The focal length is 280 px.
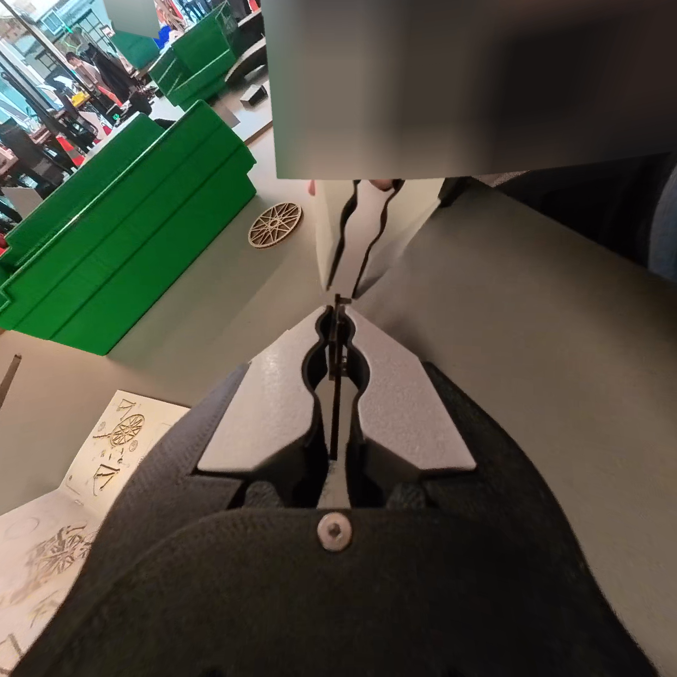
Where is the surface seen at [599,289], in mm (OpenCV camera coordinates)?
(133, -25, 145)

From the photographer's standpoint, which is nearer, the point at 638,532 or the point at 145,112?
the point at 638,532

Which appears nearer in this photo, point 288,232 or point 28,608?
point 28,608

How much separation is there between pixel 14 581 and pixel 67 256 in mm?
240

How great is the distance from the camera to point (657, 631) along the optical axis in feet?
0.295

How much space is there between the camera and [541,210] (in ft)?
0.960

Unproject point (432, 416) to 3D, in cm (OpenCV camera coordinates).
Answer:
(2.5, 2.1, 7.7)

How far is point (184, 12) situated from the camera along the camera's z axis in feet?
11.830

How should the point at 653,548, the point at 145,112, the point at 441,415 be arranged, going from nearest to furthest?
1. the point at 441,415
2. the point at 653,548
3. the point at 145,112

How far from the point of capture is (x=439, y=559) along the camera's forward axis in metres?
0.047

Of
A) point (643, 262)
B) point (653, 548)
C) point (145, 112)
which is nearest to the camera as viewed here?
point (653, 548)

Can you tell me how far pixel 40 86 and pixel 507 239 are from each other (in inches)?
268.12

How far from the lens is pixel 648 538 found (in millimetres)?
100

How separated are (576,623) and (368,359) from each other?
7.0 cm

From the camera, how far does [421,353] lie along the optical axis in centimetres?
16.8

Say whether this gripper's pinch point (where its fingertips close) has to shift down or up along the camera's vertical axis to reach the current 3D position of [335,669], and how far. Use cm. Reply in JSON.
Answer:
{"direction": "down", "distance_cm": 5.8}

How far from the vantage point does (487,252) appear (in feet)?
0.599

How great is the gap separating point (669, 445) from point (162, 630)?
166 millimetres

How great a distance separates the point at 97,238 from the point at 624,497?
398 mm

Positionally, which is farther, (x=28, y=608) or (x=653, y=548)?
(x=28, y=608)

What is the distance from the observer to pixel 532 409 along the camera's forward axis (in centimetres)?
13.2

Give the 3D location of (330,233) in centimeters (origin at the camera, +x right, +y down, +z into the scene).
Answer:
(-0.4, -5.4, 14.5)

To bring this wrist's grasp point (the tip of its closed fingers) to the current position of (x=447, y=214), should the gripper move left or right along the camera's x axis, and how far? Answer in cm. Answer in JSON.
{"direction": "right", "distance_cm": 8.1}

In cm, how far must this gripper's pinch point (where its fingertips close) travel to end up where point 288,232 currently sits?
16.7

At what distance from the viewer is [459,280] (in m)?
0.181

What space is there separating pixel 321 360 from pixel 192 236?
30.2 cm

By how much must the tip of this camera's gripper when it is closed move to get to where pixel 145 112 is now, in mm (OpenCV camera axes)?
(-317, -355, 313)
